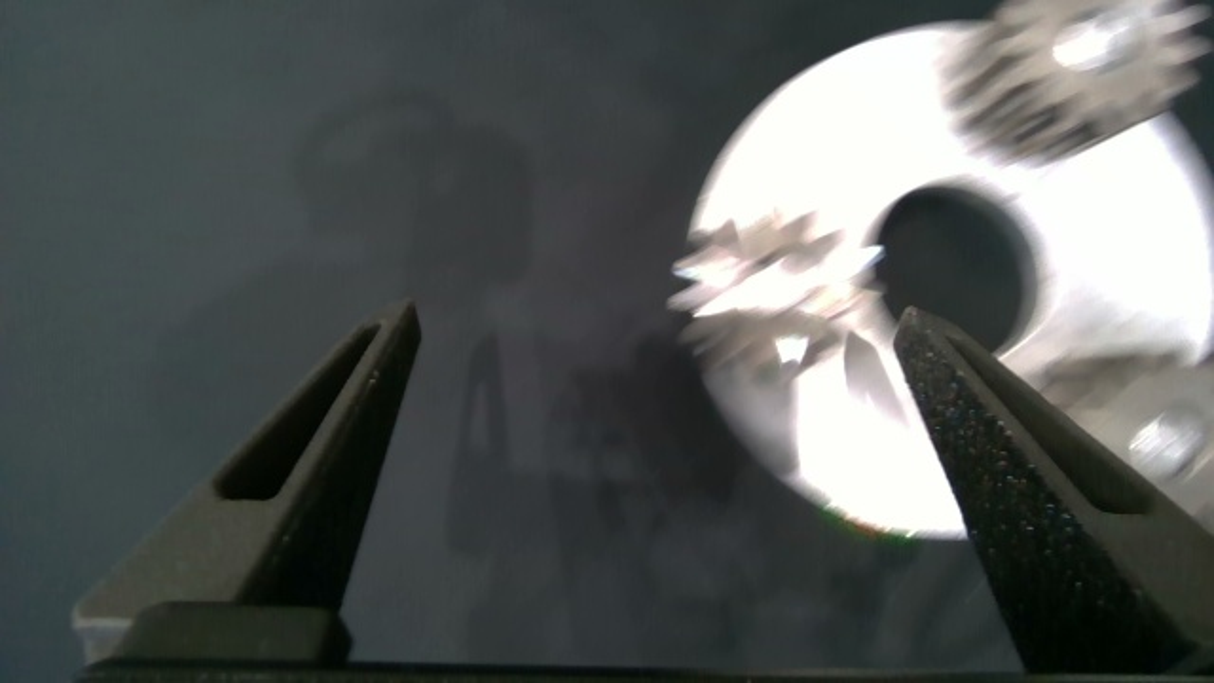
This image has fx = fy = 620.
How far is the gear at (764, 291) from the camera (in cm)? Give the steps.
Physical span ≈ 4.8 cm
Opposite edges: (682, 278), (856, 307)
Span in the image = √((856 - 682)² + (307 - 278)²) = 176 px
Distance from the camera = focal length × physical span / span in the image = 620 × 4.8 / 176 = 16.9 cm
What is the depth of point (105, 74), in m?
0.191
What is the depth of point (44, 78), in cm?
19.2
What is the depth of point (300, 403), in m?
0.091
